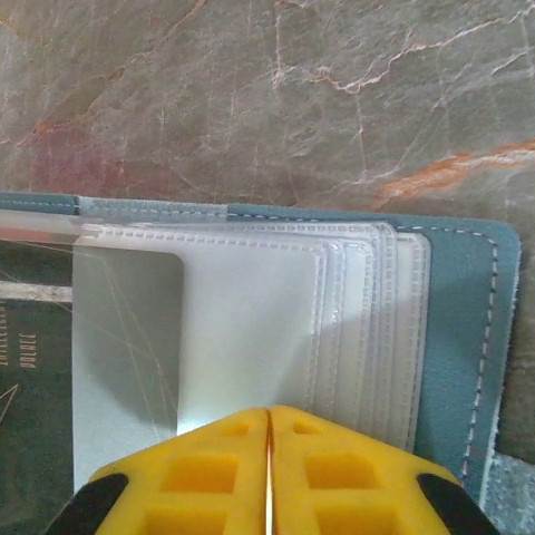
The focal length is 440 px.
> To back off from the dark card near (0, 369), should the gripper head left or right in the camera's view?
Right.
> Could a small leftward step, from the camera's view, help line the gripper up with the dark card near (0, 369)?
Yes.
